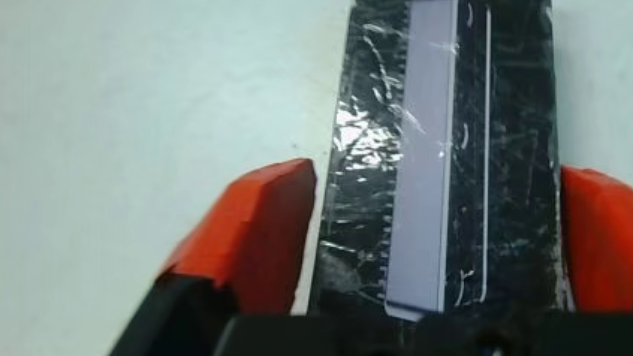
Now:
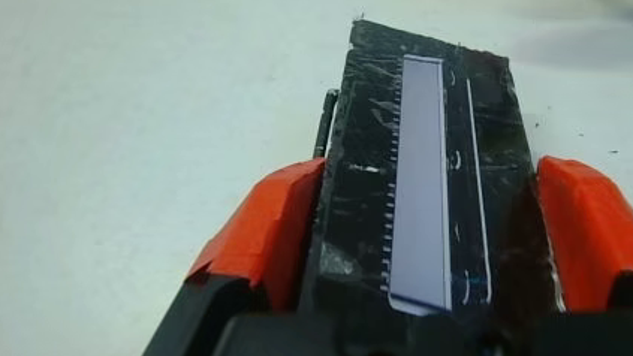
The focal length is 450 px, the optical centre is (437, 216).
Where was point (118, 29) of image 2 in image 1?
out of view
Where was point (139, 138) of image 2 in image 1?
out of view
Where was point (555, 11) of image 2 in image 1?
out of view
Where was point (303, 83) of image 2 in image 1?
out of view
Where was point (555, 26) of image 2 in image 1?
out of view
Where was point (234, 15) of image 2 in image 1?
out of view
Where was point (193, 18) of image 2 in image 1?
out of view
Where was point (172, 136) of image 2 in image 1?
out of view
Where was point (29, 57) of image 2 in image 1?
out of view
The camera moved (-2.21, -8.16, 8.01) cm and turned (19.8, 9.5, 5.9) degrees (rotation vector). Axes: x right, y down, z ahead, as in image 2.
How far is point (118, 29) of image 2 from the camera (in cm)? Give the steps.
Same point in image 1: out of view, so can't triangulate
Estimated depth ≈ 19.4 cm
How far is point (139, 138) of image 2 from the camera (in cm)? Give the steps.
Same point in image 1: out of view, so can't triangulate
Estimated depth ≈ 15.5 cm
